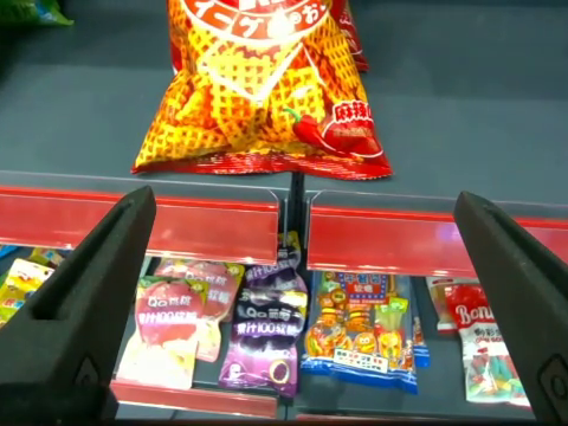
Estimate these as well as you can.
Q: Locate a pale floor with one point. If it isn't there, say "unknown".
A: unknown
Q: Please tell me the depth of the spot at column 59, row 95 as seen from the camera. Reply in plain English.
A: Roughly 0.298 m.
